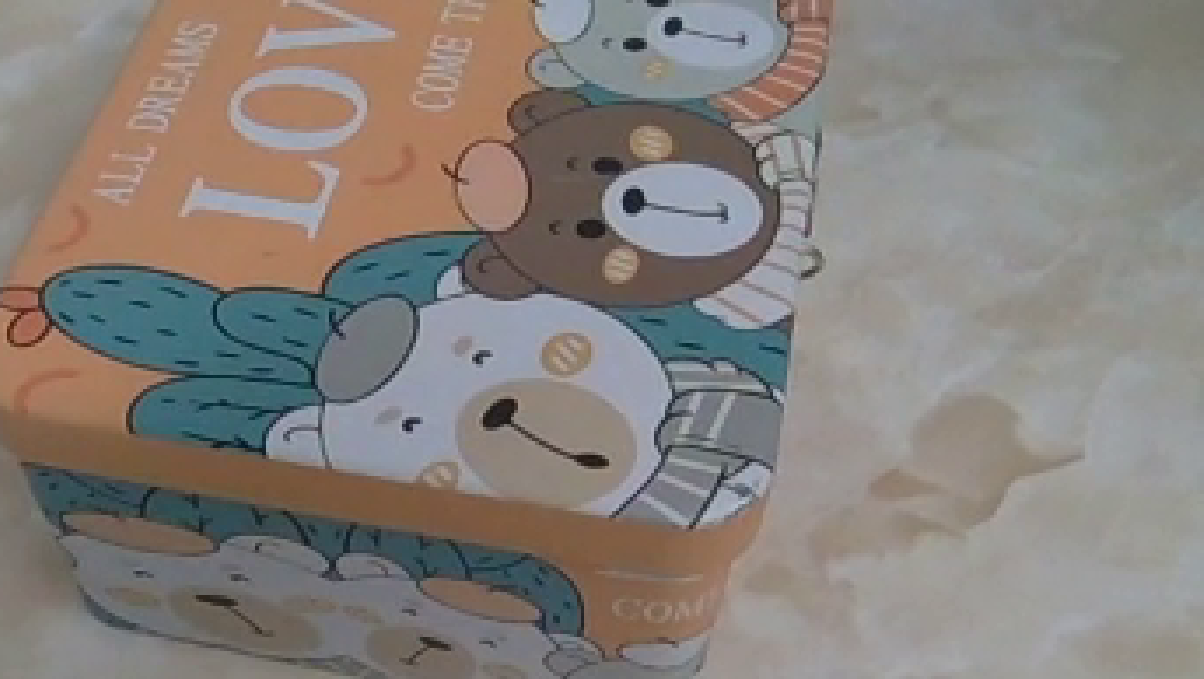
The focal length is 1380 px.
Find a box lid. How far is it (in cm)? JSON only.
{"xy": [428, 225], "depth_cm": 23.3}
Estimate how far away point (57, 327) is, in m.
0.224
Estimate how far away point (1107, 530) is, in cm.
27.8
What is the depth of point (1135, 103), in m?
0.346
